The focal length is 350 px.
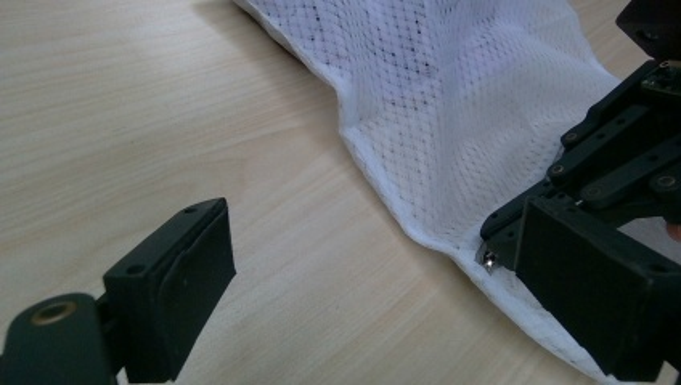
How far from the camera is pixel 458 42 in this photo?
0.830 ft

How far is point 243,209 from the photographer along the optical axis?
0.18m

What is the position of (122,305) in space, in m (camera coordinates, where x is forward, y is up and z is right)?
(0.060, -0.020, -0.038)

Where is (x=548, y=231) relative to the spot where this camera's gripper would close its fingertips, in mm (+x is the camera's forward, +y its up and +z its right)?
(-38, -1, 36)

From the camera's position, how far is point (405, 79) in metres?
0.23

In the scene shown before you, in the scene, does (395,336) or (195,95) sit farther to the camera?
(195,95)

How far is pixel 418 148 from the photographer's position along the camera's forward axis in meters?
0.22

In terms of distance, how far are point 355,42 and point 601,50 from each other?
0.30 m

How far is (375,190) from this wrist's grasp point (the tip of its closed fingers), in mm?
90

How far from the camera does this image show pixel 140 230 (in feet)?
0.53

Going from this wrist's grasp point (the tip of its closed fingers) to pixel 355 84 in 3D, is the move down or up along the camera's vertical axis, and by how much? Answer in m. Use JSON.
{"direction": "up", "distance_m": 0.069}

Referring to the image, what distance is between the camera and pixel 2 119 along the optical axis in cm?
17.2

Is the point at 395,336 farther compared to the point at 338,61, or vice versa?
the point at 338,61

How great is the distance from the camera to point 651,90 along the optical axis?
152mm

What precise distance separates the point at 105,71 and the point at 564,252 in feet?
0.78

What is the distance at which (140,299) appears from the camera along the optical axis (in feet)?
0.19

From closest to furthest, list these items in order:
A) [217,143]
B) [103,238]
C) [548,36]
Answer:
1. [103,238]
2. [217,143]
3. [548,36]

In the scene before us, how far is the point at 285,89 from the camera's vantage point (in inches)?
8.93

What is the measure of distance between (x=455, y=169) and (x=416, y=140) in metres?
0.03

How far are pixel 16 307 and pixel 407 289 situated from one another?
0.17 meters

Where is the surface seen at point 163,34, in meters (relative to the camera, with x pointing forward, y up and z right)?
(0.224, 0.103, -0.115)

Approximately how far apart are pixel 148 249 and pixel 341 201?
13.4 centimetres

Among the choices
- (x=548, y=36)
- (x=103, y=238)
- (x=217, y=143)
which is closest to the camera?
(x=103, y=238)

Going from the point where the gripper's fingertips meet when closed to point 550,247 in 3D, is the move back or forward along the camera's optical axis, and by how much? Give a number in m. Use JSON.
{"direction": "back", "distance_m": 0.038}

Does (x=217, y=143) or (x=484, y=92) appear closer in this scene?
(x=217, y=143)

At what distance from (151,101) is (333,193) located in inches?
4.56

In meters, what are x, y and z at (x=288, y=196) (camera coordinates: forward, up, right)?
(0.189, -0.002, -0.028)
